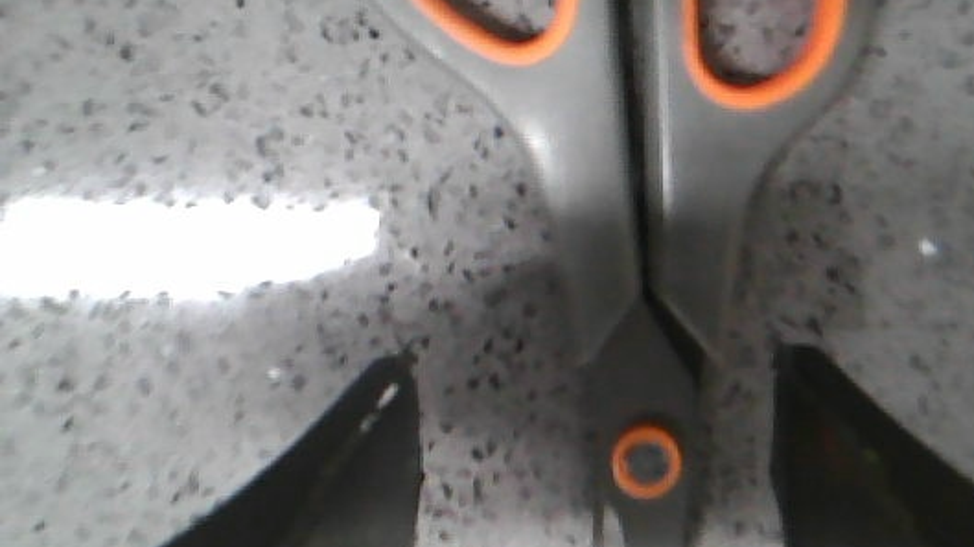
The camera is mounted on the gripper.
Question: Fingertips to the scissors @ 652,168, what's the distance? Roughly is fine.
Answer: 4 centimetres

